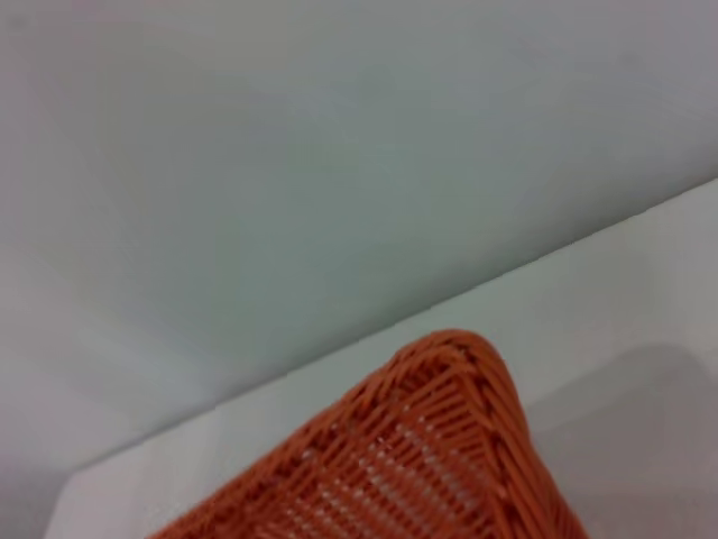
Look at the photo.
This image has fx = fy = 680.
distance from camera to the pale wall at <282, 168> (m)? 0.39 metres
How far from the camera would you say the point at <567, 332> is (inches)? 15 inches
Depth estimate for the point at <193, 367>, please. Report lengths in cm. 58 centimetres
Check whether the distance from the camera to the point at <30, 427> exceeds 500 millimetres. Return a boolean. true
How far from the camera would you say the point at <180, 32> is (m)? 0.32 metres
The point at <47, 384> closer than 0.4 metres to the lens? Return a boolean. false
